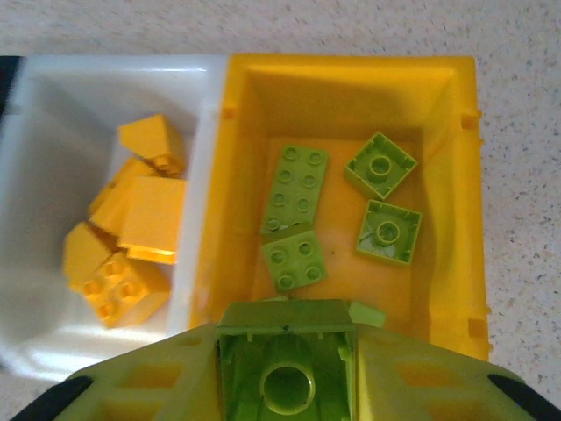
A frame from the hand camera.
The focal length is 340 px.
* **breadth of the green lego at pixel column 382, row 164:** 1.4 inches
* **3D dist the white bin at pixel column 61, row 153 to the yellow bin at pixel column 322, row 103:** 6.4 inches
